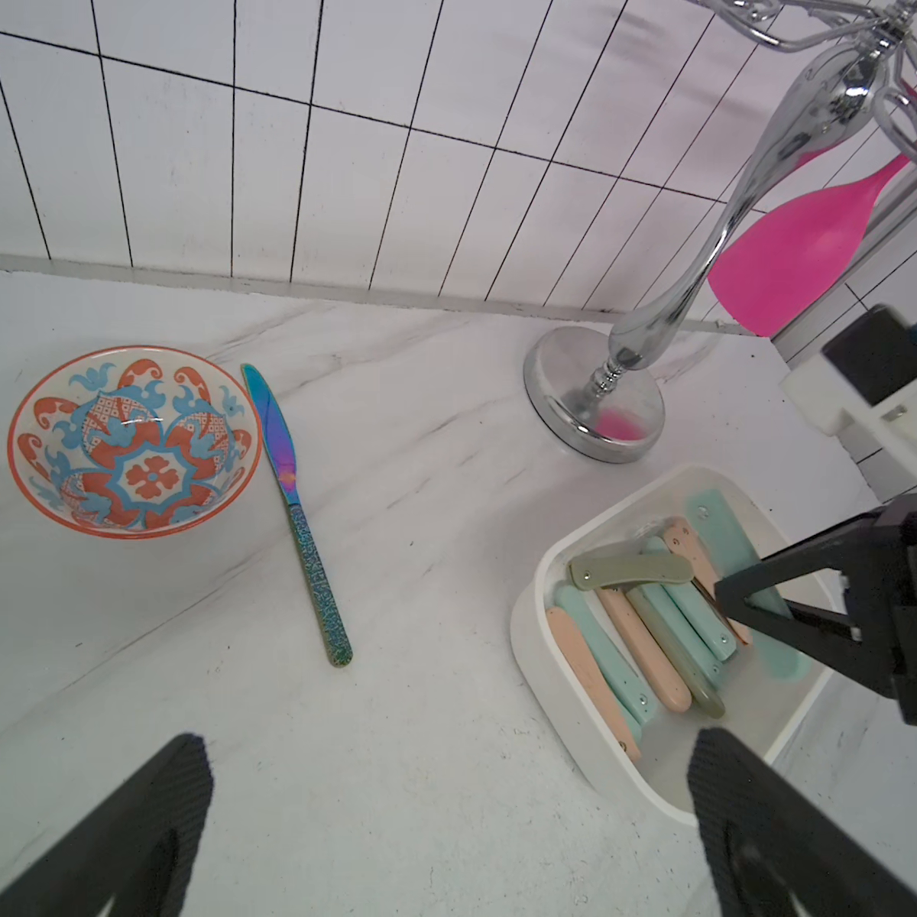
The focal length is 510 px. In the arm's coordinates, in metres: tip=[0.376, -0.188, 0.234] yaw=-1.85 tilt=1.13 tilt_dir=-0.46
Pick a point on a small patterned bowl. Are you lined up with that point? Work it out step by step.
Small patterned bowl: at (137, 431)
Going straight down, the gripper lands at: (282, 819)
Offset right in the image ≈ -0.124 m
Offset up in the image ≈ 0.191 m
Image right, in the arm's axes = (cos(yaw), sin(yaw)) = (cos(-1.85), sin(-1.85)) = (-0.276, -0.961)
Image up, in the arm's axes = (-sin(yaw), cos(yaw)) = (0.961, -0.276)
Move = offset right × image right + offset up × image up = -0.124 × (-0.276, -0.961) + 0.191 × (0.961, -0.276) = (0.218, 0.066) m
New position = tip + move = (0.376, -0.188) + (0.218, 0.066) = (0.594, -0.122) m
Length of the move = √(0.218² + 0.066²) = 0.228 m
Lined up (within 0.02 m)? 0.228 ≥ 0.02, so no
